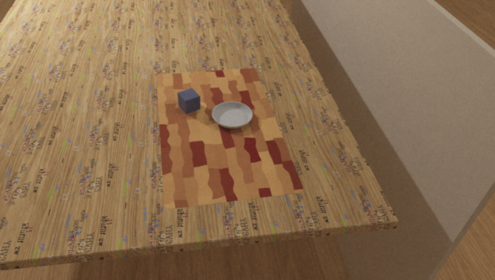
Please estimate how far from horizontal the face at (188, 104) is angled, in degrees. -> approximately 89°
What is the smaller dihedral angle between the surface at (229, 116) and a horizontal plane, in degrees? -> approximately 0°
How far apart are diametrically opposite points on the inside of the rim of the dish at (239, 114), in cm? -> approximately 11.3 centimeters
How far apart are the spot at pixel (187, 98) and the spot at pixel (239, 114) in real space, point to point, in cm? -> approximately 15.7 centimeters
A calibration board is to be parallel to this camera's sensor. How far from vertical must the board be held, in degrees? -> approximately 42°
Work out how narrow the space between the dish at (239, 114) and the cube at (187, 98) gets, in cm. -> approximately 4.4 centimeters
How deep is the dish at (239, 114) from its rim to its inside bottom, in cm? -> approximately 1.5 centimeters
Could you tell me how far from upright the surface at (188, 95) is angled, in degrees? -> approximately 89°
